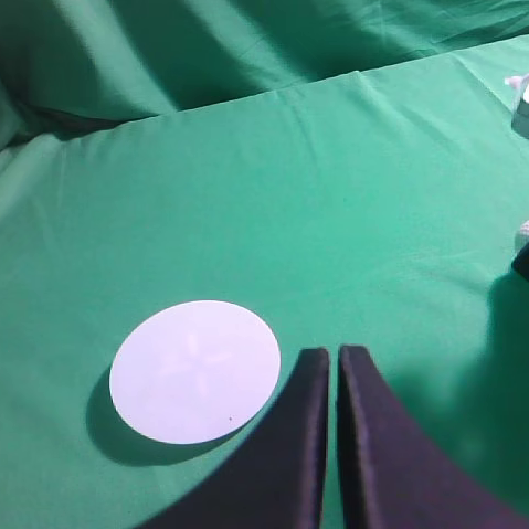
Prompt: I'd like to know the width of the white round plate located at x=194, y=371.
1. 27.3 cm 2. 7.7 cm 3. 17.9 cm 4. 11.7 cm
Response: 4.

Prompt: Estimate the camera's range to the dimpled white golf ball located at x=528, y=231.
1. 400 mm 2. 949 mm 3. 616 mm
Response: 1.

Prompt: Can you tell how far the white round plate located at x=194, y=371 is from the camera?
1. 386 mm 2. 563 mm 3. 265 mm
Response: 1.

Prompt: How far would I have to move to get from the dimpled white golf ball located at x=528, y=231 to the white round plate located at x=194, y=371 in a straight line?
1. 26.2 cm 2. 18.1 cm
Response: 1.

